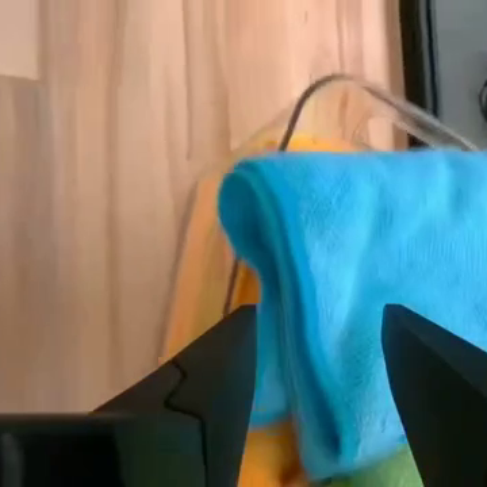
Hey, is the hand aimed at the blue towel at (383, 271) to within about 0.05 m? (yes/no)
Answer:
Yes
